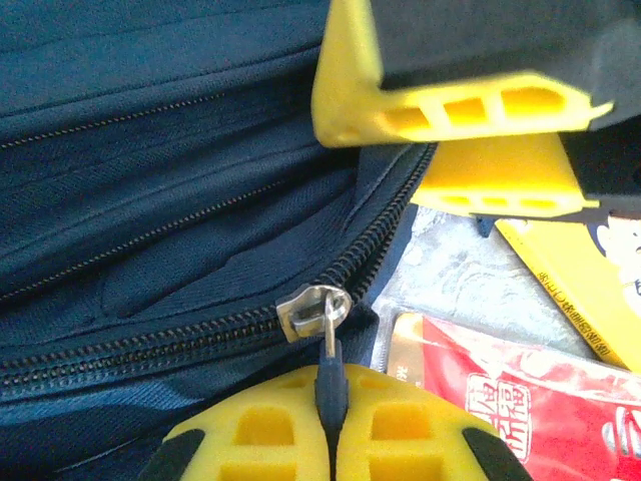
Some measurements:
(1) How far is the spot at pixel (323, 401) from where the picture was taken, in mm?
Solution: Approximately 70 mm
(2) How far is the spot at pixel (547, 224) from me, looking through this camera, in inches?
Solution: Approximately 9 in
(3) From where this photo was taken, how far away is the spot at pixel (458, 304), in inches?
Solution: Approximately 8 in
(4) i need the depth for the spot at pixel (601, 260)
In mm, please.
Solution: Approximately 230 mm
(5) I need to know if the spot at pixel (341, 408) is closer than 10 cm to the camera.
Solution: Yes
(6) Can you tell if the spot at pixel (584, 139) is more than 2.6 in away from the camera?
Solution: Yes
